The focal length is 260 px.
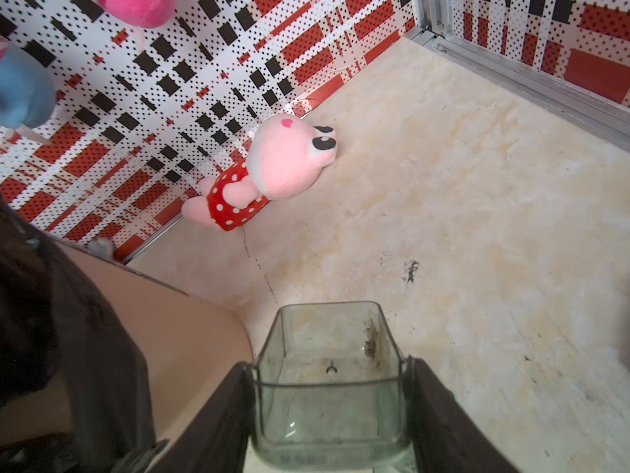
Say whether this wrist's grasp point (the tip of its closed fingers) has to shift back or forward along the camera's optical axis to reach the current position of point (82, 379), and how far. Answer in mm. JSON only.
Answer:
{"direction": "forward", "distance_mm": 28}

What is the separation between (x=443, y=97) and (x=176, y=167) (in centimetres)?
43.9

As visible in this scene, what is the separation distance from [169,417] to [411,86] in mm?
433

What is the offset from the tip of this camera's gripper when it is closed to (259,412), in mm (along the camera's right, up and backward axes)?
(-21, 2, 18)

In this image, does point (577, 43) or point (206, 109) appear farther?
point (206, 109)

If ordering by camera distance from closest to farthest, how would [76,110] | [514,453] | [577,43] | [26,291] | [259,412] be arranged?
[259,412] → [26,291] → [514,453] → [577,43] → [76,110]

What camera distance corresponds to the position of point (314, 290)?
30.1 centimetres

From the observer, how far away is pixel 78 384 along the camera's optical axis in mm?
122

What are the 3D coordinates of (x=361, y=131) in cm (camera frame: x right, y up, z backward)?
(6.7, 13.8, -37.1)

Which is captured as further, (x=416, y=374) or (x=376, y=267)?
(x=376, y=267)

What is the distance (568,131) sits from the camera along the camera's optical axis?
245mm

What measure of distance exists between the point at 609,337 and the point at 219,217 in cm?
37.9

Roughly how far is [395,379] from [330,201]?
279mm

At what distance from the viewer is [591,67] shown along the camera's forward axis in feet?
0.894

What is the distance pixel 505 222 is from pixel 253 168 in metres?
0.270

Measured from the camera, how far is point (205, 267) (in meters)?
0.398

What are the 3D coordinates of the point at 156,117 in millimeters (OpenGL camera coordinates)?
(-239, 169, -411)

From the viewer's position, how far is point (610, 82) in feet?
0.868

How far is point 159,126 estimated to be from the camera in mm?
421

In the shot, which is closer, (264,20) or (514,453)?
(514,453)

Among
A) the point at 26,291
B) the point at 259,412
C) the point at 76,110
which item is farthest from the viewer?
the point at 76,110

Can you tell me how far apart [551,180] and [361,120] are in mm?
237

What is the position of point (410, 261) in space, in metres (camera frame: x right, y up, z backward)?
(0.097, -0.023, -0.265)

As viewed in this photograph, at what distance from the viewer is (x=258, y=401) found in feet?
0.255

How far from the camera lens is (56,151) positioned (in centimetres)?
39.1

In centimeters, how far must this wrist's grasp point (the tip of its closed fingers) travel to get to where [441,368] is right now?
16.5

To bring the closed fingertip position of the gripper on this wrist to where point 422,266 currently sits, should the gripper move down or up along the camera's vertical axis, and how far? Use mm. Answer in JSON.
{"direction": "up", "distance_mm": 22}
